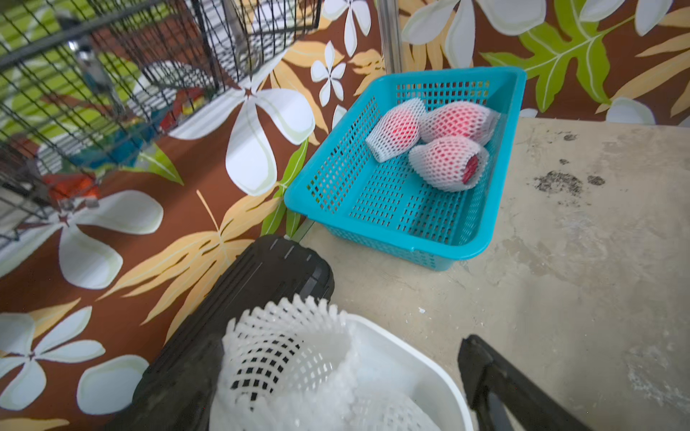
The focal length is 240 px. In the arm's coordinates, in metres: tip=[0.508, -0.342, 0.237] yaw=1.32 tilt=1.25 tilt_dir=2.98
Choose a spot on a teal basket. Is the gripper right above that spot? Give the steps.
Teal basket: at (372, 201)
Where the gripper would land: (404, 418)
Error right in the picture ≈ -0.003 m
Error up in the picture ≈ 0.287 m
Picture right, in the arm's axes = (cos(yaw), sin(yaw)) = (cos(1.32), sin(1.32)) = (0.248, 0.969)
Picture up, in the arm's axes = (-sin(yaw), cos(yaw)) = (-0.969, 0.248)
Move = error right * picture right + error up * picture up = -0.003 * (0.248, 0.969) + 0.287 * (-0.969, 0.248) = (-0.279, 0.068) m
Goal = tip + move = (0.508, -0.342) + (-0.279, 0.068) = (0.229, -0.274) m
Distance to move = sqrt((-0.279)^2 + 0.068^2) = 0.287 m
Lined up (within 0.02 m)? 0.287 >= 0.02, so no
